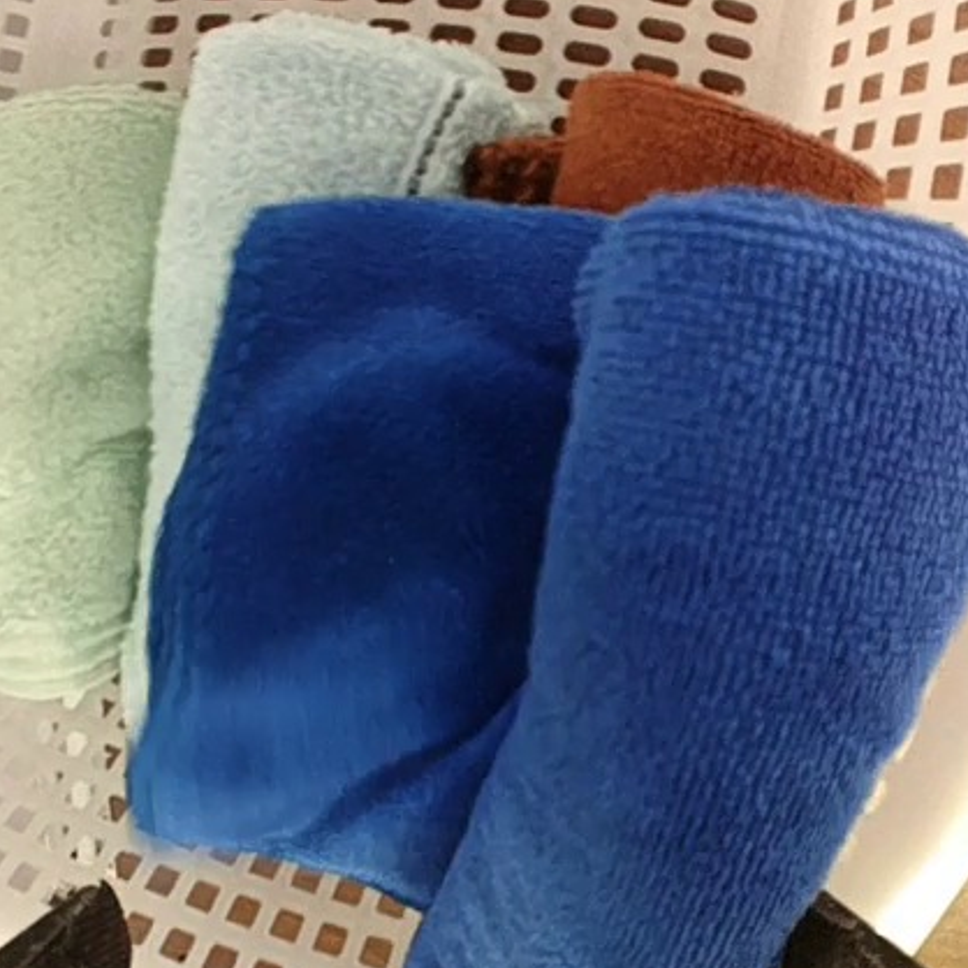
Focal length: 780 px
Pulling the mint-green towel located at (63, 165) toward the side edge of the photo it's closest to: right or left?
Left
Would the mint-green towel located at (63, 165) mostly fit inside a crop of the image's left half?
Yes
